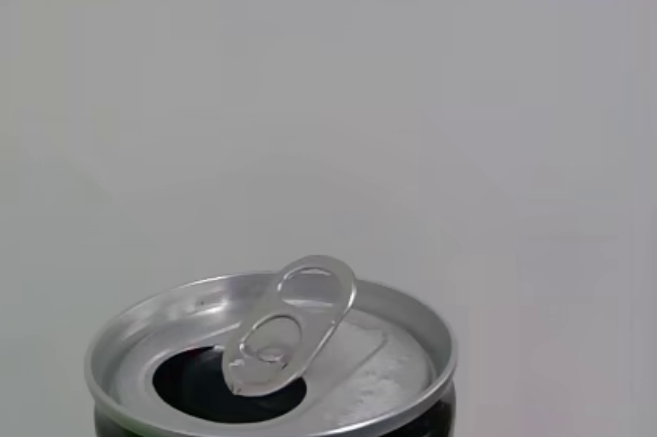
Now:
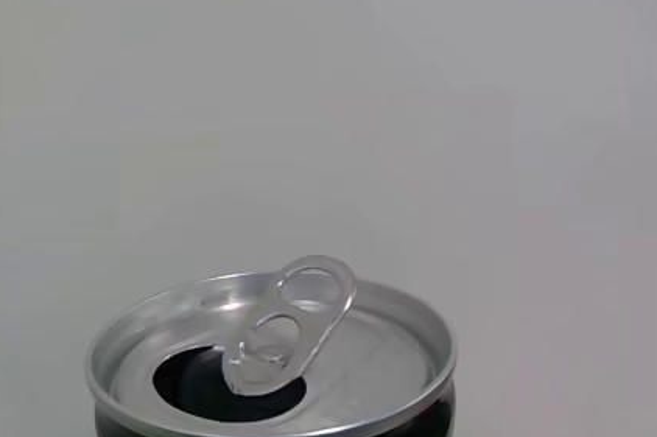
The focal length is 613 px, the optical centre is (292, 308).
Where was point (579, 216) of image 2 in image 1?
[514, 279]
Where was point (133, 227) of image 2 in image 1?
[233, 240]
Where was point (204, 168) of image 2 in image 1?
[279, 210]
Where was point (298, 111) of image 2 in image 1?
[338, 182]
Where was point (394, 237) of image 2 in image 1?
[388, 273]
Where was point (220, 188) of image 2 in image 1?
[286, 224]
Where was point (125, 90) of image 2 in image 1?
[242, 158]
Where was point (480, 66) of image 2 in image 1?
[451, 169]
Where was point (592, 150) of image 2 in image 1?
[523, 233]
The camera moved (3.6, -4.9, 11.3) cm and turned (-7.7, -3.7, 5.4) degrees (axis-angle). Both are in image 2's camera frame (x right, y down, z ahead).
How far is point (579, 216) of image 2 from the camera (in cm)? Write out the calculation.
In image 1: (514, 279)
Lens distortion: small
Corrected for the turn = (514, 279) rotated by (7.7, 3.7, -5.4) degrees = (557, 170)
Shift in y = 170 - 216 = -46 px
Pixels from centre = 170 - 308 = -138 px
Depth = (focal length × move down - pixels from centre × move ahead) / shift = (613 × (-4.9) - (-138) × 11.3) / (-46) = (-3003.7 - (-1559.4)) / (-46) = -1444.3 / (-46) = 31.4 cm
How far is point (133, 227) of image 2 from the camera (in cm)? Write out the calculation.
In image 1: (233, 240)
Lens distortion: small
Corrected for the turn = (233, 240) rotated by (7.7, 3.7, -5.4) degrees = (262, 160)
Shift in x = 262 - 133 = 129 px
Pixels from centre = 262 - 292 = -30 px
Depth = (focal length × move right - pixels from centre × move ahead) / shift = (613 × 3.6 - (-30) × 11.3) / 129 = (2206.8 - (-339)) / 129 = 2545.8 / 129 = 19.7 cm
